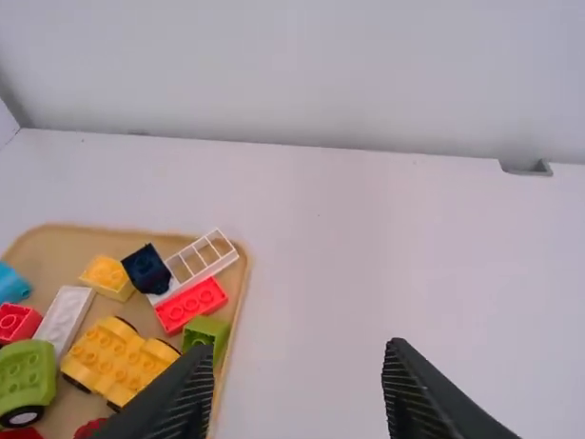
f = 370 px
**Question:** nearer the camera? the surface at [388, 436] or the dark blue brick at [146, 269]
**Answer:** surface at [388, 436]

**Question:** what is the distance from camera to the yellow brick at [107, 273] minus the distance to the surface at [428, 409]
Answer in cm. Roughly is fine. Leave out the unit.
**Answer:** 31

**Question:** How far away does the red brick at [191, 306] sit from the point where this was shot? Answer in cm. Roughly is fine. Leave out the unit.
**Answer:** 35

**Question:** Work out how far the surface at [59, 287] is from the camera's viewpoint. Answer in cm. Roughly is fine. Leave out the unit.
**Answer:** 38

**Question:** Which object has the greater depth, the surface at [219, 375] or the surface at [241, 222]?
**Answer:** surface at [241, 222]

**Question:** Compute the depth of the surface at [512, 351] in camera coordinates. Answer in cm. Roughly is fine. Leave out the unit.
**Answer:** 33

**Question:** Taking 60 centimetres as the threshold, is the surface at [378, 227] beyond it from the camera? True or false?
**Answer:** false

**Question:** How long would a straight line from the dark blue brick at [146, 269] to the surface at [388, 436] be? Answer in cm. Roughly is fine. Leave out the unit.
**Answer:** 25

